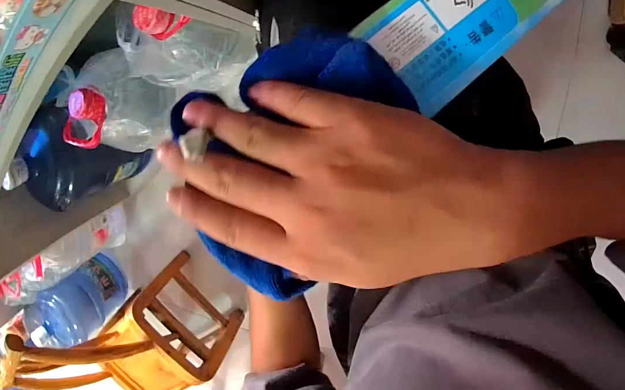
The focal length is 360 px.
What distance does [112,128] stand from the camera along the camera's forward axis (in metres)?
0.614

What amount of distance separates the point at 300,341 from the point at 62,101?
0.615 metres

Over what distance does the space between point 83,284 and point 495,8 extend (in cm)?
132.2

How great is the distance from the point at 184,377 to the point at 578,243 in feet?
3.291

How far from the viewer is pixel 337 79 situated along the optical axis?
16.9 centimetres

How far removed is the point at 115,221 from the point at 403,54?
1.091m

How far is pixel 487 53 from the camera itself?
7.25 inches

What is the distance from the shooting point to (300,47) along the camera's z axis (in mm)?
175

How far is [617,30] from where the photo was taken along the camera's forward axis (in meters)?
0.644

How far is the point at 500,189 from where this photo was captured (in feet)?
0.498

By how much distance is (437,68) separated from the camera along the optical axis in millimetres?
188

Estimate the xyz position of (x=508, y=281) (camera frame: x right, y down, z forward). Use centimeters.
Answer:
(18.0, 8.6, 29.2)

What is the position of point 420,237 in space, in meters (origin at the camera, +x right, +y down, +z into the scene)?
(0.049, 0.020, 0.157)

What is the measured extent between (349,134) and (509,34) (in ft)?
0.424

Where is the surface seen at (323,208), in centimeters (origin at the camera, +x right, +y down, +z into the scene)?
(0.5, 0.6, 15.8)

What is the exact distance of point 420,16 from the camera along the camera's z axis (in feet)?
0.589

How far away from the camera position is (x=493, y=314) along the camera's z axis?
24.0cm
